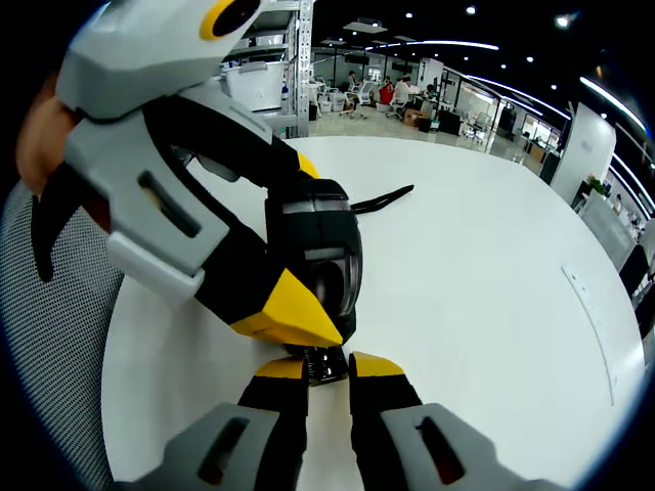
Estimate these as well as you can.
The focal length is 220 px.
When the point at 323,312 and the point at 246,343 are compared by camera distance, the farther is the point at 246,343.
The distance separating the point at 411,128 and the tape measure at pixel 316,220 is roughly 4.25 meters.
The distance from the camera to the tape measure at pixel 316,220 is 0.10 meters.
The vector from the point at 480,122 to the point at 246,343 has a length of 5.60 meters.
